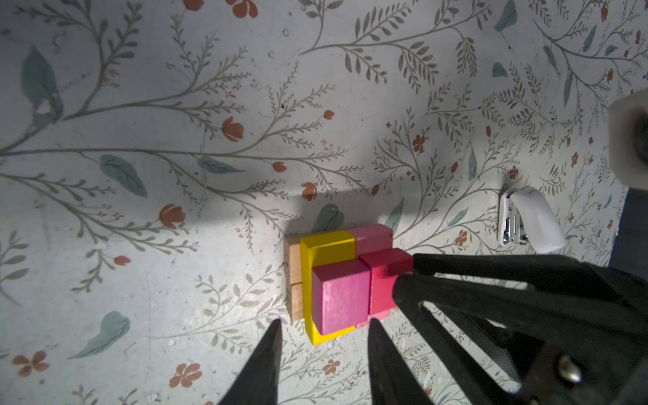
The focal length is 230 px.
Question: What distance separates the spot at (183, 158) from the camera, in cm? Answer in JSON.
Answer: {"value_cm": 11.7}

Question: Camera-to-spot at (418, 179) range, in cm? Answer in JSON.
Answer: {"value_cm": 18.6}

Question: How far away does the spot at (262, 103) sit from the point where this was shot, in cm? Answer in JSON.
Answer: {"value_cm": 12.8}

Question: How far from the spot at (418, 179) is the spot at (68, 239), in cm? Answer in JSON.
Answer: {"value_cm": 21.4}

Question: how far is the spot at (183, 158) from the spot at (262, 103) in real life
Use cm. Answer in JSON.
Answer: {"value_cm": 5.0}

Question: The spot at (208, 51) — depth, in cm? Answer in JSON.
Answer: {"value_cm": 11.3}

